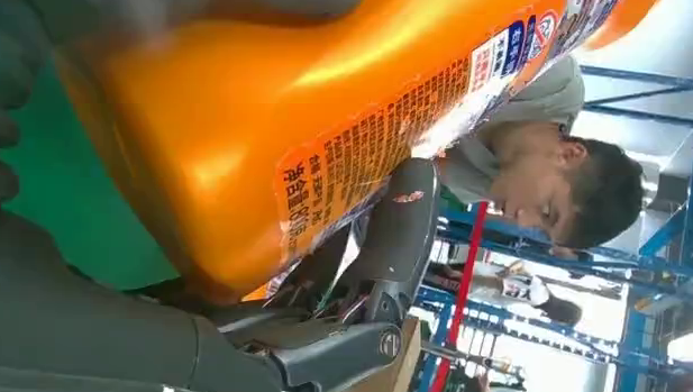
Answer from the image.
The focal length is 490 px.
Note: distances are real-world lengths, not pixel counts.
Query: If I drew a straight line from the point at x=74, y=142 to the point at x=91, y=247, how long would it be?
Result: About 7.4 cm.
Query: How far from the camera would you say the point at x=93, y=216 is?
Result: About 31.9 cm.
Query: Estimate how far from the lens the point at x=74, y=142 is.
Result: About 29.2 cm.
